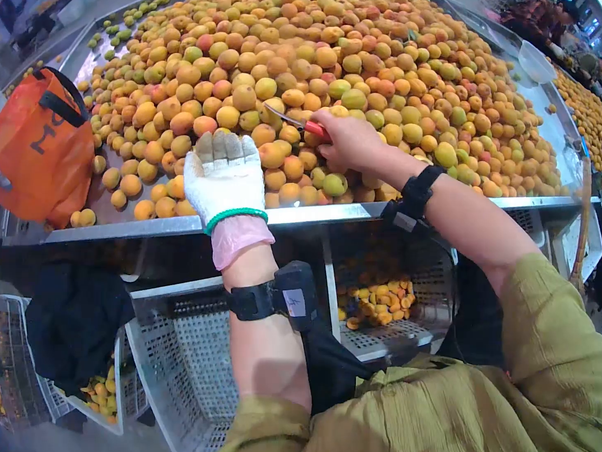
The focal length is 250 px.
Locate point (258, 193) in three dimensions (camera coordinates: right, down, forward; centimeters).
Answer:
(-4.8, -3.6, 27.7)

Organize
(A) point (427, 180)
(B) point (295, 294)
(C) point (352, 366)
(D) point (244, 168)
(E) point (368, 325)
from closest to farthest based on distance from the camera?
1. (B) point (295, 294)
2. (A) point (427, 180)
3. (D) point (244, 168)
4. (C) point (352, 366)
5. (E) point (368, 325)

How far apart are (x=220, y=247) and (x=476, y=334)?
1.607 feet

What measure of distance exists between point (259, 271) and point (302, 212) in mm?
170

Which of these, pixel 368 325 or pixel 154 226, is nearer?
pixel 154 226

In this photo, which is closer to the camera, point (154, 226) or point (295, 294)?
point (295, 294)

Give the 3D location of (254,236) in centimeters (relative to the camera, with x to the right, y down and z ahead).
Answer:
(-4.7, 1.1, 25.8)

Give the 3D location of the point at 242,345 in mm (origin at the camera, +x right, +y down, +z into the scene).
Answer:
(-66, 132, 254)

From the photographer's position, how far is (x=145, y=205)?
0.394 metres

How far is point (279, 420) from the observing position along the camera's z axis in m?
0.205

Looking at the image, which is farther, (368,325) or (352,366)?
(368,325)

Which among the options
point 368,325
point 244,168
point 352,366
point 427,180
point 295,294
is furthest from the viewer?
point 368,325

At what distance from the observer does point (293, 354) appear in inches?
10.22

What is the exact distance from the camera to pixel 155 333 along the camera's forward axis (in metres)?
0.613

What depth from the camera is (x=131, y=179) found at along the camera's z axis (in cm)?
40.2

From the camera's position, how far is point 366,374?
0.373 meters

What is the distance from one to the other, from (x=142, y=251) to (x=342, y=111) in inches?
21.83

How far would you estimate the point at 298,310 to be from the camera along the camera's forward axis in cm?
23.9

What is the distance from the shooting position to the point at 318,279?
55.5 cm

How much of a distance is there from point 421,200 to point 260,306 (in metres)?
0.227

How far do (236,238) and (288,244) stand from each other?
32.0cm

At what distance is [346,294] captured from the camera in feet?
2.626

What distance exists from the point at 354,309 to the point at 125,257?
0.698 meters
